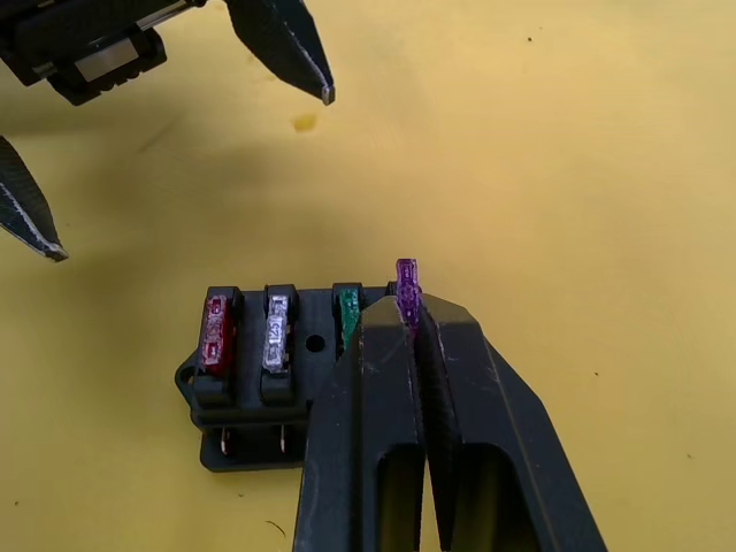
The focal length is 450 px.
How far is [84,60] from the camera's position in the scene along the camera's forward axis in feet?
0.41

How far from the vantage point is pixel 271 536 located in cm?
10.8

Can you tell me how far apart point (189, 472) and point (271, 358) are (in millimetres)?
37

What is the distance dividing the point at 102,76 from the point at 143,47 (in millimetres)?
14

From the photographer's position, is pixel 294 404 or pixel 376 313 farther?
pixel 294 404

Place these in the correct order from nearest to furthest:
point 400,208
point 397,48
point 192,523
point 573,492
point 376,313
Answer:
1. point 573,492
2. point 376,313
3. point 192,523
4. point 400,208
5. point 397,48

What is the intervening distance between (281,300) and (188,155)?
0.269 feet

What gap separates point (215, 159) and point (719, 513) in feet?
0.60

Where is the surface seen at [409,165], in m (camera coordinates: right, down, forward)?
(0.015, -0.040, 0.172)

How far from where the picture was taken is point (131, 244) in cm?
14.7

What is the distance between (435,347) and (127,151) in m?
0.15

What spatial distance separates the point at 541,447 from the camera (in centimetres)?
6.1

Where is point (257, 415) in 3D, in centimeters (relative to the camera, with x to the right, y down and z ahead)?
(-2.8, 3.6, 11.4)

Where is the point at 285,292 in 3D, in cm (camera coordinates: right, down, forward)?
(-2.3, 0.6, 12.5)

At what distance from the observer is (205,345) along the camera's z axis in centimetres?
11.3

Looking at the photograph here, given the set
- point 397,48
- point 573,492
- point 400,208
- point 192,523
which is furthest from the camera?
point 397,48

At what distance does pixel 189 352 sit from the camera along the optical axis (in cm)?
13.2

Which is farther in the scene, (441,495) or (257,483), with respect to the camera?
(257,483)

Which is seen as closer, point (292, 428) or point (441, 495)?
point (441, 495)

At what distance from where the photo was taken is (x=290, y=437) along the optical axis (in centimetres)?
12.2

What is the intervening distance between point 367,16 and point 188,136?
4.34 inches

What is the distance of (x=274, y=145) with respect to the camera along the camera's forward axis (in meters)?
0.17

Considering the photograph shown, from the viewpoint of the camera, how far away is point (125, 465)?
11.4cm
